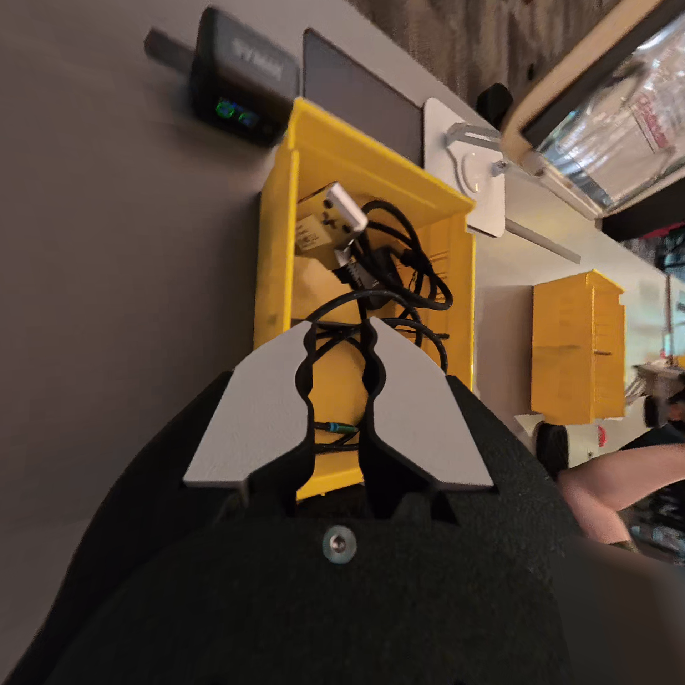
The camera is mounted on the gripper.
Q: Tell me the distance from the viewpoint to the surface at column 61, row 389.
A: 0.199 m
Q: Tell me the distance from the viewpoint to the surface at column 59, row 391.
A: 0.198 m
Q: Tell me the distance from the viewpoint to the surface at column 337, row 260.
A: 0.250 m
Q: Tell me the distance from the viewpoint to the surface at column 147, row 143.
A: 0.227 m
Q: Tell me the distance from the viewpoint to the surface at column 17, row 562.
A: 0.186 m
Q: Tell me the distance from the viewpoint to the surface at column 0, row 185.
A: 0.183 m
